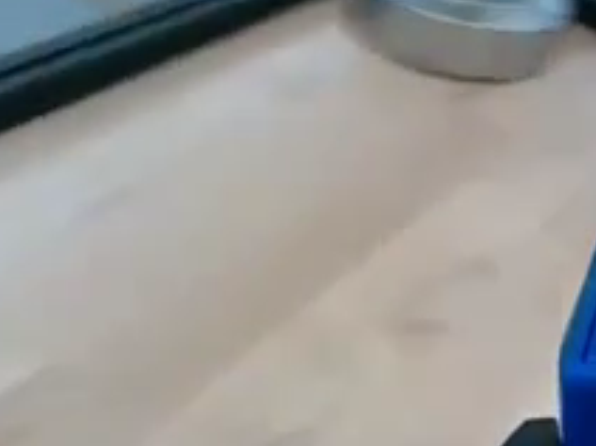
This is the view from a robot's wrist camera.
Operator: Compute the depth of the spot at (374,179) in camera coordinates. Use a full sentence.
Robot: In camera coordinates, the spot at (374,179) has a depth of 444 mm.
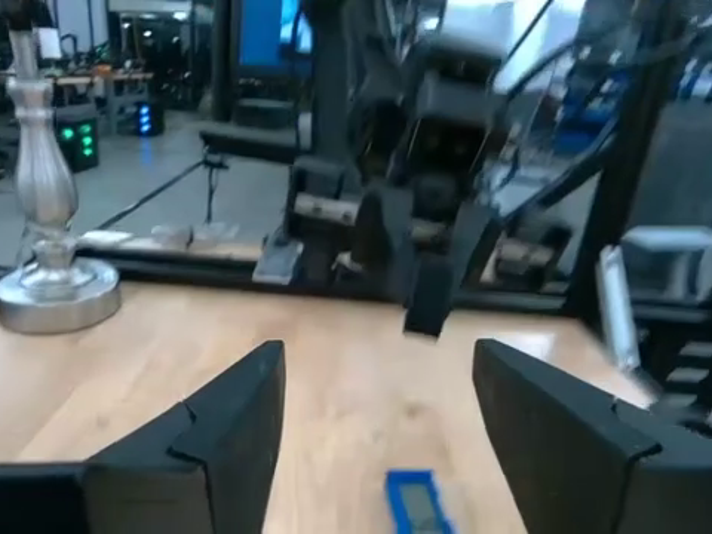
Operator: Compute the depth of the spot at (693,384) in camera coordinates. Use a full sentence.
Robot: In camera coordinates, the spot at (693,384) has a depth of 688 mm.
